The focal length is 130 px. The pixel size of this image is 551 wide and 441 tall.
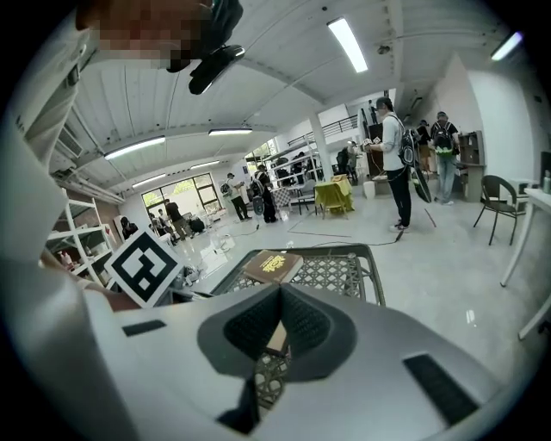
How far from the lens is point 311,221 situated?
2614 mm

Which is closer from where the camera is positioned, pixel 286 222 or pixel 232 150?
pixel 286 222

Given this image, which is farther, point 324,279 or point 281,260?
point 281,260

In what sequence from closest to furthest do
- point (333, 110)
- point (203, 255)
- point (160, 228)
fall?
1. point (203, 255)
2. point (160, 228)
3. point (333, 110)

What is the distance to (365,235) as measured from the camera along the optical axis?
1.58 m

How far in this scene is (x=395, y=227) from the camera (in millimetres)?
1391

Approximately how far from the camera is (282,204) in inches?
137.20

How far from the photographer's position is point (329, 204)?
2369 mm

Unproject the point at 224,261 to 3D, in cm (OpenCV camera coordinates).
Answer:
(-94.3, 71.4, 207.1)

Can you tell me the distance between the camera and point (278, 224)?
3.04 metres

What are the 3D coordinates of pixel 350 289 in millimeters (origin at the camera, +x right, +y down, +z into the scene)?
(217, 214, 340)

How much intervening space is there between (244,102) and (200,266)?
3444 millimetres

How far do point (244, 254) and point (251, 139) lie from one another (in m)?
4.15

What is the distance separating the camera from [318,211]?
3.06m

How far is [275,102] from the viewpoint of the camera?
249.7 centimetres

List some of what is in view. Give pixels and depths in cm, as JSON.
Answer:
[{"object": "book", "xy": [273, 265], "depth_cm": 48.2}]

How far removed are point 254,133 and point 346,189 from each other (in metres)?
3.54

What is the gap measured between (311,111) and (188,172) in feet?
16.71
